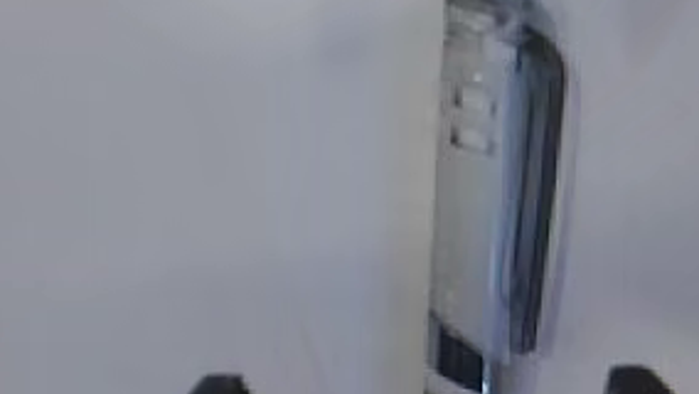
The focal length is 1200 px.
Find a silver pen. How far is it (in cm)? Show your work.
Pixel: (503, 75)
Edges: (429, 347), (527, 353)
Size in pixels = sqrt((527 - 429)^2 + (353 - 347)^2) = 98 px
Physical size: about 1.3 cm
Depth = focal length * physical size / size in pixels = 1200 * 1.3 / 98 = 15.9 cm
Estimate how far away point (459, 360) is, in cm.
15.7
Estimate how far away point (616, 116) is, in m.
0.159
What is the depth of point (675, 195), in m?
0.162
